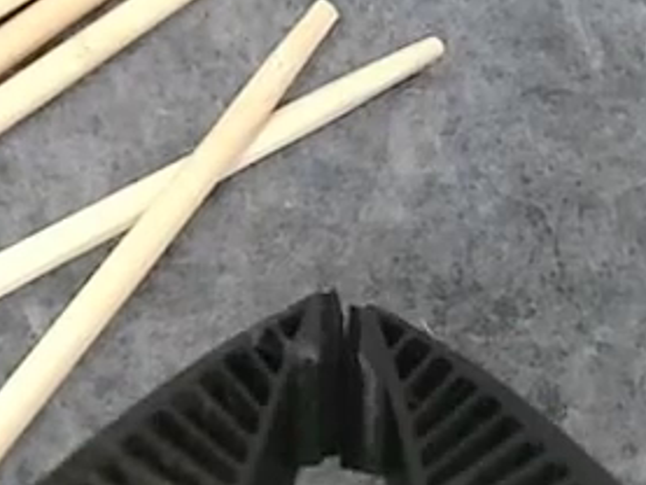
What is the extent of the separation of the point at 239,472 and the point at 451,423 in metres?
0.022

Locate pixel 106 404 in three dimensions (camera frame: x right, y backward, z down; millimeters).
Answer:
(-30, -154, 23)

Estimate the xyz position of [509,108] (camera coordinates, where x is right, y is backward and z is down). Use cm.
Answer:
(3.2, -17.6, -2.3)

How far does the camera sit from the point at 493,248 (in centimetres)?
17.1

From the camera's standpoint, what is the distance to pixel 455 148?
0.566ft

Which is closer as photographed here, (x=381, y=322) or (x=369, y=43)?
(x=381, y=322)

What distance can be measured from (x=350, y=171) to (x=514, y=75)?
35mm

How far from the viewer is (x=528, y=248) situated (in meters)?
0.172

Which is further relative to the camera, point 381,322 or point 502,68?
point 502,68

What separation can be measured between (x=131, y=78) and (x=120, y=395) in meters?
0.047

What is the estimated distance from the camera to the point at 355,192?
0.167 meters

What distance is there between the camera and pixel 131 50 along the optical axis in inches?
6.43

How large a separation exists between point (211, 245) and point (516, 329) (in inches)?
1.98

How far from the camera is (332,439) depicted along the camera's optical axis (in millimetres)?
131

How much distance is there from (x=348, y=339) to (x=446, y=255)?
0.040 metres

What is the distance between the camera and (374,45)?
6.79 inches

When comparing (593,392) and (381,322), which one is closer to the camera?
(381,322)

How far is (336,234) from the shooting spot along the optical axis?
16.5 cm

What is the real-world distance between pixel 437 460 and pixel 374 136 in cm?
7.5

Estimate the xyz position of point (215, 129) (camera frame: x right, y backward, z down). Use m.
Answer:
(-0.016, -0.162, -0.017)

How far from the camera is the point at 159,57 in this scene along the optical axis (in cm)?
16.4
